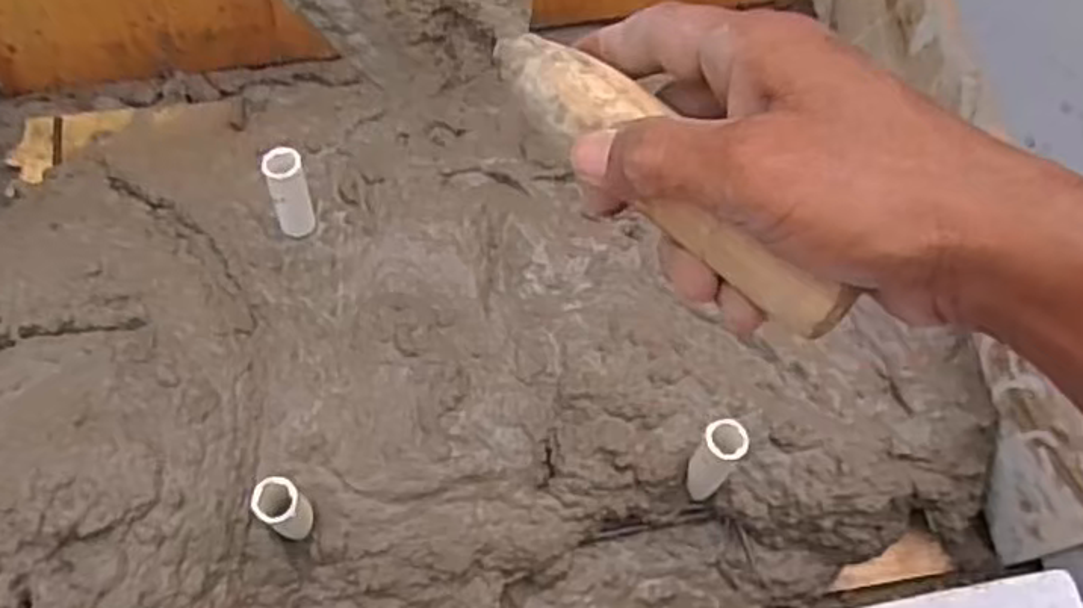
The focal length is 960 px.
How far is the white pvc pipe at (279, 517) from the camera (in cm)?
52.3
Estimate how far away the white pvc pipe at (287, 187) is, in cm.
59.0
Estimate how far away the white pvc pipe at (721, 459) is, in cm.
55.6
